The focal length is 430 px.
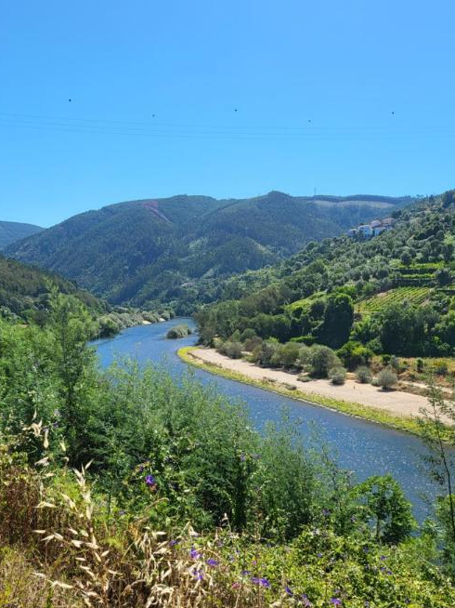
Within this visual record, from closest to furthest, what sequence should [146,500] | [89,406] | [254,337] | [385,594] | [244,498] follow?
[385,594], [146,500], [244,498], [89,406], [254,337]

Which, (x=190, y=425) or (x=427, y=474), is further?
(x=427, y=474)

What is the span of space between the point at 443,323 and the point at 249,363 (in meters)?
25.6

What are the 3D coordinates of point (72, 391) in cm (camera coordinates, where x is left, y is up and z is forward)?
(281, -161, 758)

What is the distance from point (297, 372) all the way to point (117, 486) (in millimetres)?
53397

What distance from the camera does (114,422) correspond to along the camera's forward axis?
730 centimetres

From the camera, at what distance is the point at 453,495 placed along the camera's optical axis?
914 cm

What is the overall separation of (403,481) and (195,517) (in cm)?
2203

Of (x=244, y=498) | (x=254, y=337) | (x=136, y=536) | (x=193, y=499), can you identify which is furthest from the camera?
(x=254, y=337)

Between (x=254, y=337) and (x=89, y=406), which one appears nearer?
(x=89, y=406)

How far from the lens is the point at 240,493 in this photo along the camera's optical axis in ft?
19.7

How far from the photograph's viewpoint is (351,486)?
941cm

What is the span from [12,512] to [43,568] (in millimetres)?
669

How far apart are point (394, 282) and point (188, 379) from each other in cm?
7710

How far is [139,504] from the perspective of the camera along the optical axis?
348 cm

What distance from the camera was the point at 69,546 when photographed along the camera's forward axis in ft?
6.20

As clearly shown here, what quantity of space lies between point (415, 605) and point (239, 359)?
63.6m

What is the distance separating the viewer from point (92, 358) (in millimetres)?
8091

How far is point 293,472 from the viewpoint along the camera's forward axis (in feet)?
26.4

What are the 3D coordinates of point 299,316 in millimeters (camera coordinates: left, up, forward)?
(-11917, -2426, 73138)

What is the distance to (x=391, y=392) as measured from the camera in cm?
4533

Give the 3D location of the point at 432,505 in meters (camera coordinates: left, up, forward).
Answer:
(-4.86, -4.82, 10.15)

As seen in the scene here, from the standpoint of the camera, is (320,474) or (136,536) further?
(320,474)
